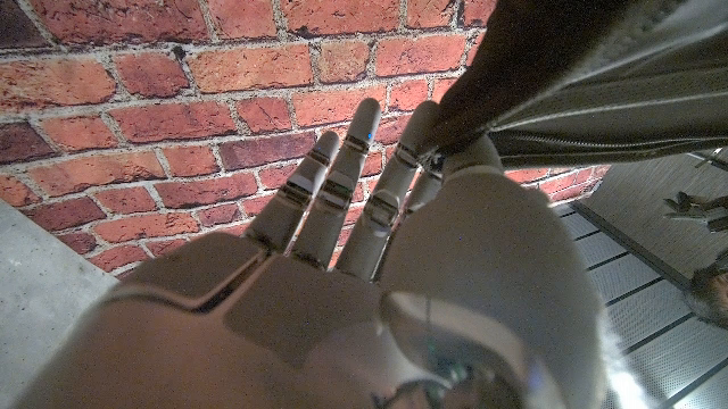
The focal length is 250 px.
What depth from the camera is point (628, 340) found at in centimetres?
125.8

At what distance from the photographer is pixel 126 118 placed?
0.413 meters

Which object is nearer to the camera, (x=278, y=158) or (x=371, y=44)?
(x=371, y=44)

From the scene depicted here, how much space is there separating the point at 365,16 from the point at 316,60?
101 millimetres

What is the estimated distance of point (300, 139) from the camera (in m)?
0.508

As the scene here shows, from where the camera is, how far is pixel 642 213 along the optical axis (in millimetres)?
1655

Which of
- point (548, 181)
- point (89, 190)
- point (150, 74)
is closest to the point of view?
point (150, 74)

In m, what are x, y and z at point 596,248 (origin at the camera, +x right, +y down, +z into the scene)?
(1.592, 0.223, 1.765)

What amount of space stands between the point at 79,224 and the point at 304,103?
19.79 inches

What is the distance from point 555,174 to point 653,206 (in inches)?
55.05

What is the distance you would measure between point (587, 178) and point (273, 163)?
1.092 metres

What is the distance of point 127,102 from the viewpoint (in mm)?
401

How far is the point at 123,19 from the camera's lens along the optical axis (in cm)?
34.1

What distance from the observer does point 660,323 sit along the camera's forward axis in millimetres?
1296

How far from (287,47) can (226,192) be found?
301 millimetres

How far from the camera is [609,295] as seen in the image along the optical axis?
147.9cm

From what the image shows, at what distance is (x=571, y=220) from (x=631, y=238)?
0.341m

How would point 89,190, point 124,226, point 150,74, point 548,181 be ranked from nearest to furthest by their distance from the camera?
point 150,74 → point 89,190 → point 124,226 → point 548,181

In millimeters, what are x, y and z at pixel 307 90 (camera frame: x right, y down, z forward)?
(-109, -204, 452)

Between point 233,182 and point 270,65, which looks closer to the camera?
point 270,65

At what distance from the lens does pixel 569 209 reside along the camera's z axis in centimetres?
204.8

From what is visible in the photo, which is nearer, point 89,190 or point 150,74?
point 150,74

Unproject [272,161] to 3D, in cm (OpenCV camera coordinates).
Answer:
(-20.0, -10.0, 52.5)
